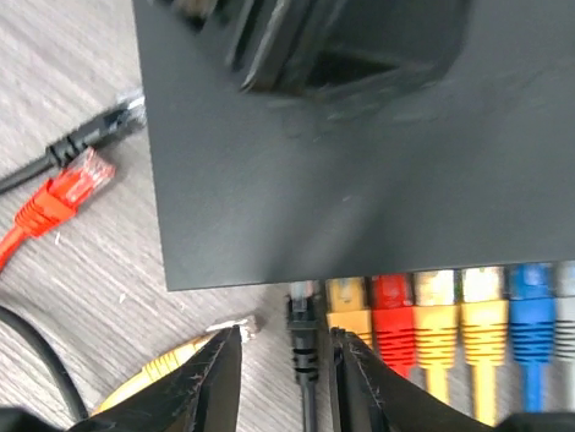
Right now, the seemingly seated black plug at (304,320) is 18 millimetres from the gripper tips.
